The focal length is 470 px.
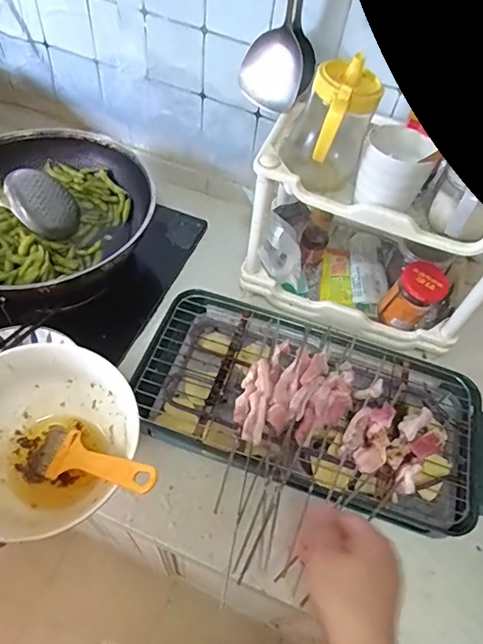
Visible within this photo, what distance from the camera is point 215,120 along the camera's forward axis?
0.795m

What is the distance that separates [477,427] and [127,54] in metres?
0.788

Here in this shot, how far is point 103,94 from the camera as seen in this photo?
2.800 feet

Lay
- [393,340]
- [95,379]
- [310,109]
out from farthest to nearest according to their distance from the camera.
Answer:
[393,340] > [310,109] > [95,379]

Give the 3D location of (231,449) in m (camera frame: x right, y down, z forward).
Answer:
(-0.012, 0.152, 0.556)

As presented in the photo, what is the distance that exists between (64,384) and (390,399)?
410 millimetres

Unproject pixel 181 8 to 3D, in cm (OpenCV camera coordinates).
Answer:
(-8.8, -45.9, 68.1)

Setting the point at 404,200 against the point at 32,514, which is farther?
the point at 404,200

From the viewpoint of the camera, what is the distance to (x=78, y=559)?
3.891ft

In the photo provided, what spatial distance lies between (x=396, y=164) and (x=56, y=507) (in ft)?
1.625

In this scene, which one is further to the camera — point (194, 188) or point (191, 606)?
point (191, 606)

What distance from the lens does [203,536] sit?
1.847 feet

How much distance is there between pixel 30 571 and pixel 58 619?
0.133 meters

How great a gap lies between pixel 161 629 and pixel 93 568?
22.7cm

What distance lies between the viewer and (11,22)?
801 millimetres

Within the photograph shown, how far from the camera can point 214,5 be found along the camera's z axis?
0.658 metres

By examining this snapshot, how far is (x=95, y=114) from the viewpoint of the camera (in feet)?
2.941

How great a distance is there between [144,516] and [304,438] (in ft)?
0.723

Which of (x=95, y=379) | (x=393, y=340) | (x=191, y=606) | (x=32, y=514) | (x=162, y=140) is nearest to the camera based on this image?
(x=32, y=514)

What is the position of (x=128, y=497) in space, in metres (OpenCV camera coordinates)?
(-0.141, 0.219, 0.580)

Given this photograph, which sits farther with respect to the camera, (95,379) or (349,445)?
(349,445)

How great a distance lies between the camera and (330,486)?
1.768 feet

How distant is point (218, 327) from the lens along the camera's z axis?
2.316ft
